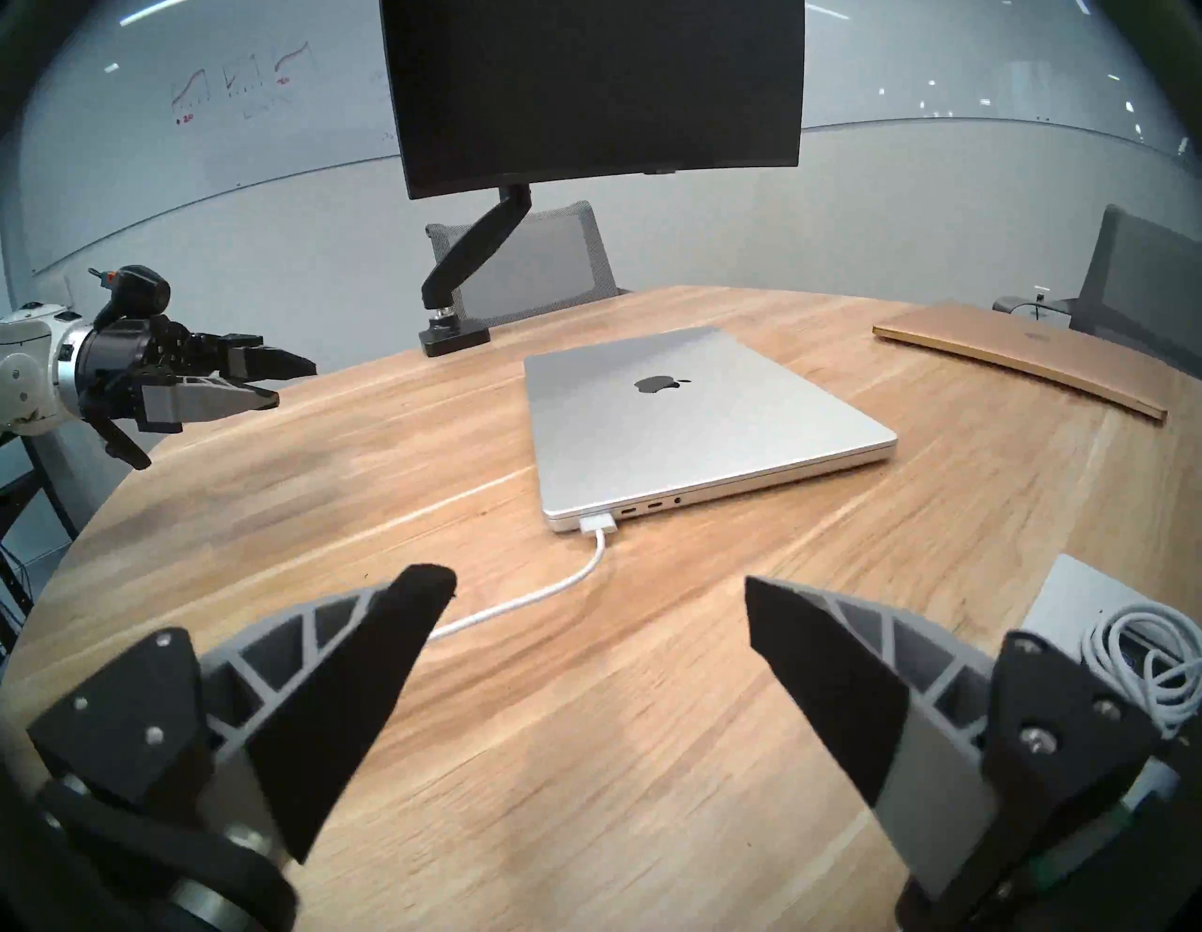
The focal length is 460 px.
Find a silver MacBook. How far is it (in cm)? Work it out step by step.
Position in the image: (661, 422)
Endpoints: (534, 446), (827, 393)
Span in pixels = √((827 − 534)² + (446 − 393)²) = 298 px
Actual span ≈ 21.6 cm
Distance from the camera = focal length × actual span / span in pixels = 460 × 21.6 / 298 = 33.3 cm
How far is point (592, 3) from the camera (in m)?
0.491
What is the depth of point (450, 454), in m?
0.360
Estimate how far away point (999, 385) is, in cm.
34.2
